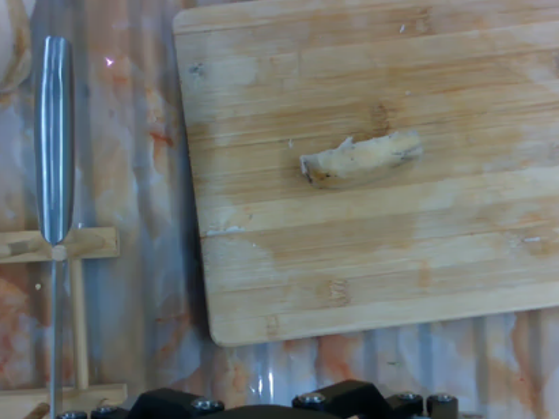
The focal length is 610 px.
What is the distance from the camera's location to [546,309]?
17.96 inches

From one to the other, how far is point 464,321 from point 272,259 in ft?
0.493

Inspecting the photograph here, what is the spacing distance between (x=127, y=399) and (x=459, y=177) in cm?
28.7

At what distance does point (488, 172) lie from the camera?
441 millimetres

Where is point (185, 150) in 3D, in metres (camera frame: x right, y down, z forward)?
(-0.069, -0.043, 0.448)

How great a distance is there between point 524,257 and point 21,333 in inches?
14.39

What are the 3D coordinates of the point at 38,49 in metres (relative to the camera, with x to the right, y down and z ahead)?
(-0.173, -0.115, 0.443)

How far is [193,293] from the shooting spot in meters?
0.447

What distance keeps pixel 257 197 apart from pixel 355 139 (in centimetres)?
8.1

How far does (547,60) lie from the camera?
444mm

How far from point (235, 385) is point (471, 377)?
0.173 meters

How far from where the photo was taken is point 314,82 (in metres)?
0.436

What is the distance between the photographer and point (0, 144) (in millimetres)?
442

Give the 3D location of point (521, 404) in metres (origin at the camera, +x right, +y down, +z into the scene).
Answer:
(0.178, 0.144, 0.455)

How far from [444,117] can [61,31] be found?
11.03 inches

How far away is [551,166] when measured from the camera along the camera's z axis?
44.3cm

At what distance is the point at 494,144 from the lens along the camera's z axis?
17.38 inches

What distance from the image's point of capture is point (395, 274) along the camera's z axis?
43.8cm
